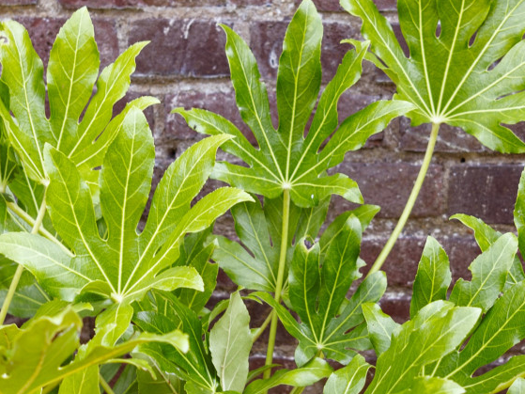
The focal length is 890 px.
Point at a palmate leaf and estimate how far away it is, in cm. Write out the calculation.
Position in the image: (121, 216)
Edges: (29, 270), (226, 137)
Apparent size = √((226 - 29)² + (270 - 137)²) = 238 px
Actual size ≈ 17.1 cm
Depth = focal length × actual size / apparent size = 890 × 17.1 / 238 = 63.9 cm
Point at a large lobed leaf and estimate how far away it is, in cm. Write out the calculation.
Position in the image: (294, 130)
Edges: (274, 197), (314, 5)
Apparent size = √((314 - 274)² + (197 - 5)²) = 196 px
Actual size ≈ 16.7 cm
Depth = focal length × actual size / apparent size = 890 × 16.7 / 196 = 75.8 cm
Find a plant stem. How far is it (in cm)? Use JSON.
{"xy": [277, 282], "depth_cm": 77.2}
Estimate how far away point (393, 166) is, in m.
0.958
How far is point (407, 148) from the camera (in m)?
0.957
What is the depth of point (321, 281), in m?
0.747
